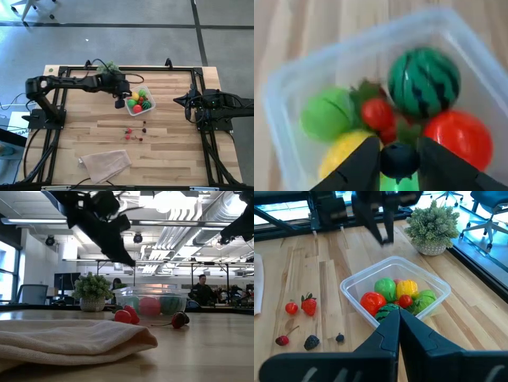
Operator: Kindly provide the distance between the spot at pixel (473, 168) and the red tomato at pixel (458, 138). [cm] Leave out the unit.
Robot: 12.9
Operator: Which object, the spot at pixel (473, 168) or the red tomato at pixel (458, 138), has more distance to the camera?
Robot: red tomato at pixel (458, 138)
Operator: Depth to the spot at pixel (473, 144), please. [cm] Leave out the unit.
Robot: 19.9
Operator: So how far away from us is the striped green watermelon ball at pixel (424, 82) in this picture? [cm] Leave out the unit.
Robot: 21.2
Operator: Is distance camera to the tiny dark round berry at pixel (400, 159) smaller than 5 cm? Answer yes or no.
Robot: no
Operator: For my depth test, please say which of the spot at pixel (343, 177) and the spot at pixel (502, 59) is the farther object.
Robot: spot at pixel (502, 59)
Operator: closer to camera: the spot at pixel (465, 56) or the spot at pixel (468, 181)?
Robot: spot at pixel (468, 181)
